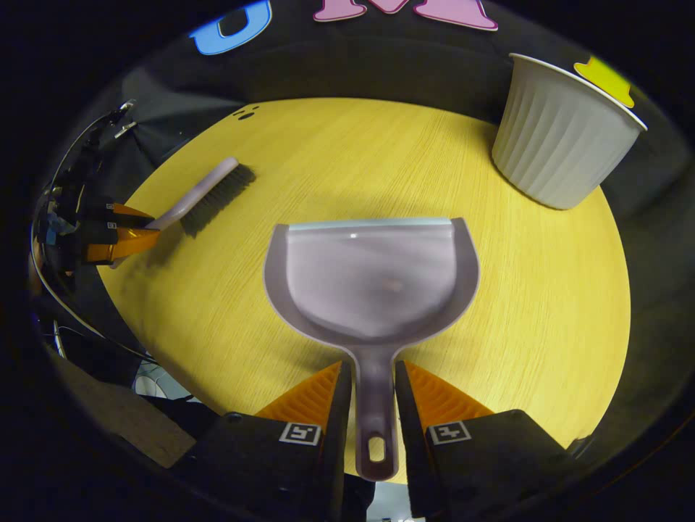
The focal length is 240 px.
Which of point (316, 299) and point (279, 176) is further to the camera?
point (279, 176)

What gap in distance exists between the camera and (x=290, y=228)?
214 mm

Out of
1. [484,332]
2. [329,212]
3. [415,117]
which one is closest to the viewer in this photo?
[484,332]

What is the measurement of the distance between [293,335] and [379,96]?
22.23 inches

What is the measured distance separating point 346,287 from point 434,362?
0.10 meters

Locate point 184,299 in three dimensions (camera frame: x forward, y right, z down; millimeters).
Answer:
(225, -198, 50)

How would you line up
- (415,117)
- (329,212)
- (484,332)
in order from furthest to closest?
(415,117), (329,212), (484,332)

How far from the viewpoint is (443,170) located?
271mm

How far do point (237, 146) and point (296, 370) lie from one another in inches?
18.02

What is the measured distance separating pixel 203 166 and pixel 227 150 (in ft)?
0.20

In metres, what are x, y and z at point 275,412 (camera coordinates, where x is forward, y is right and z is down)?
(0.083, -0.037, 0.081)

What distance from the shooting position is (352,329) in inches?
7.09

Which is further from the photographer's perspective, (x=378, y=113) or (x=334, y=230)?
(x=378, y=113)

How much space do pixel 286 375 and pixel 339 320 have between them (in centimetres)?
7.6

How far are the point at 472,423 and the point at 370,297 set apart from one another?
139mm

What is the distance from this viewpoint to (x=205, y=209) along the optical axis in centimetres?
27.9

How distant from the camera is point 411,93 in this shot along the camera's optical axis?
1.203ft

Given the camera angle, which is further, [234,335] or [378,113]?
[378,113]

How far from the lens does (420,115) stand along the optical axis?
0.36m

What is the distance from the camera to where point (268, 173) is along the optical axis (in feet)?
1.01

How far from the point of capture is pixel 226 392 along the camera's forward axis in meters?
0.17

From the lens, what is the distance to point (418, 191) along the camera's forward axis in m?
0.26

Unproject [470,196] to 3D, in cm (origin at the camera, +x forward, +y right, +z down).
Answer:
(24.4, 14.9, -9.1)
